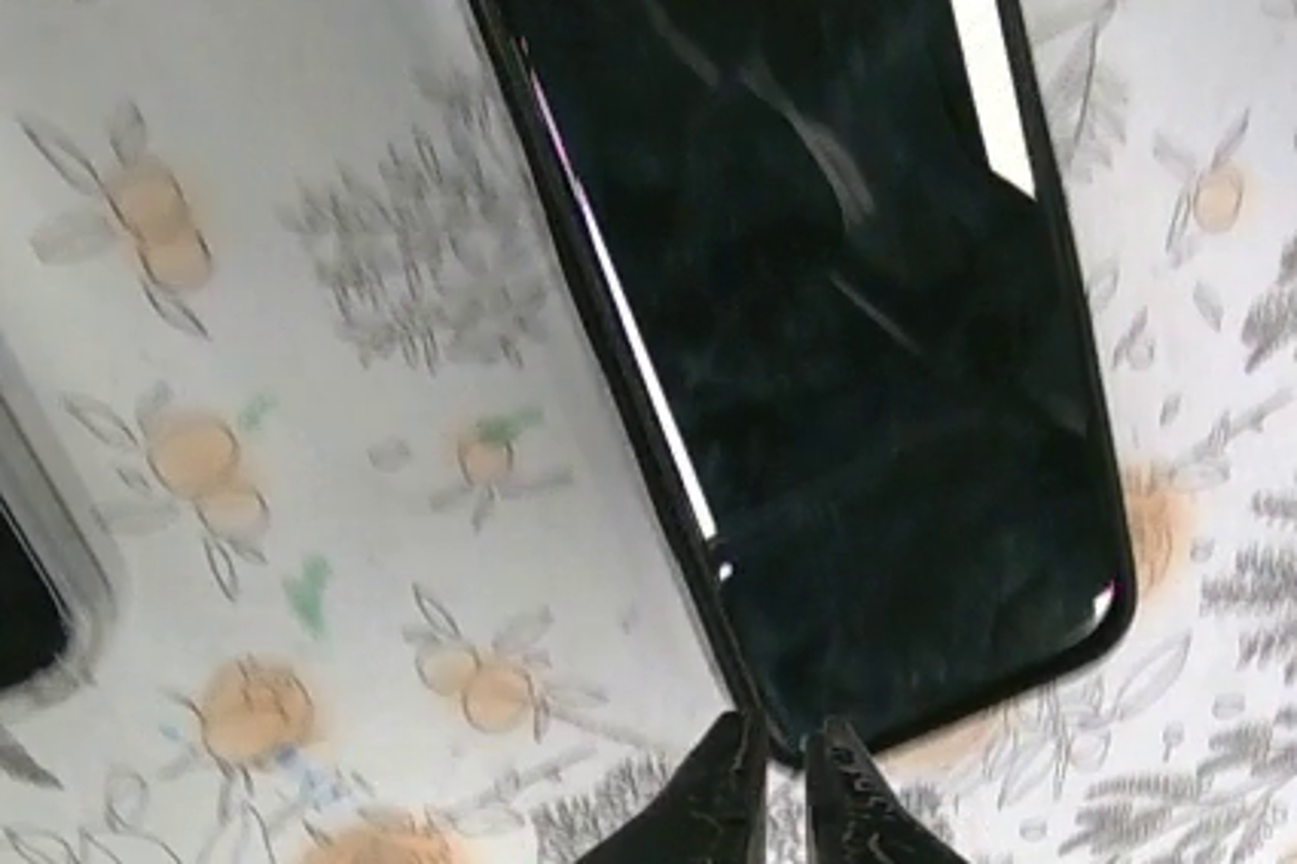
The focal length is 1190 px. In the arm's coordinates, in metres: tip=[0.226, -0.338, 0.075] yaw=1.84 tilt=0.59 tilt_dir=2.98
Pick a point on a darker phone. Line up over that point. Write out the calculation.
Darker phone: at (764, 56)
Where the gripper would land: (704, 605)
Error right in the picture ~ 0.009 m
Error up in the picture ~ 0.083 m
Picture right, in the arm's axes = (cos(yaw), sin(yaw)) = (cos(1.84), sin(1.84)) = (-0.266, 0.964)
Picture up, in the arm's axes = (-sin(yaw), cos(yaw)) = (-0.964, -0.266)
Move = error right * picture right + error up * picture up = 0.009 * (-0.266, 0.964) + 0.083 * (-0.964, -0.266) = (-0.082, -0.013) m
New position = tip + move = (0.226, -0.338) + (-0.082, -0.013) = (0.144, -0.351) m
Distance to move = sqrt((-0.082)**2 + (-0.013)**2) = 0.083 m
Already lined up (within 0.02 m)? 0.083 >= 0.02, so no
